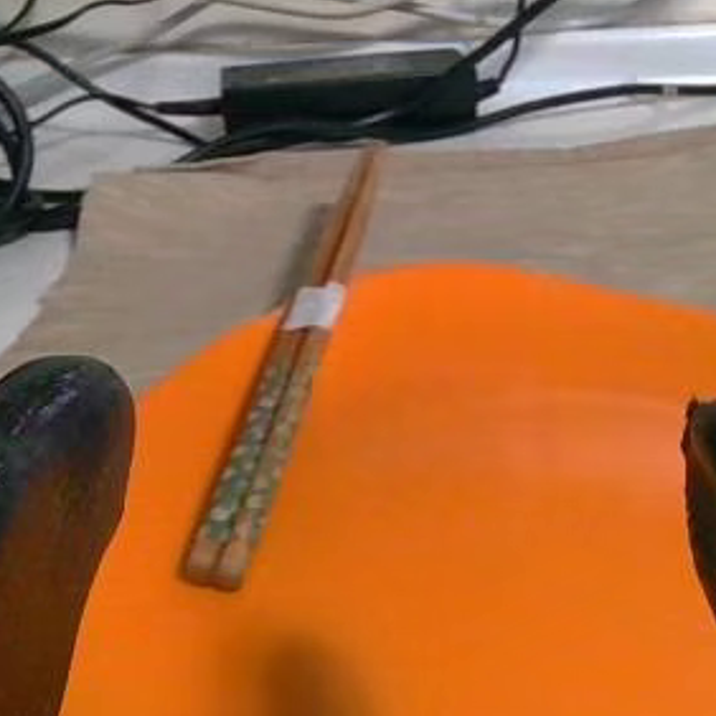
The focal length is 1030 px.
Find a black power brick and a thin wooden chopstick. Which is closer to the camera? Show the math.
Black power brick: at (432, 82), depth ≈ 53.7 cm
Thin wooden chopstick: at (270, 387), depth ≈ 27.7 cm
Comparison: 27.7 < 53.7
Closer: thin wooden chopstick
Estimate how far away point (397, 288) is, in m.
0.329
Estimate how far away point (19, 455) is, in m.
0.076
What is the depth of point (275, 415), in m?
0.266
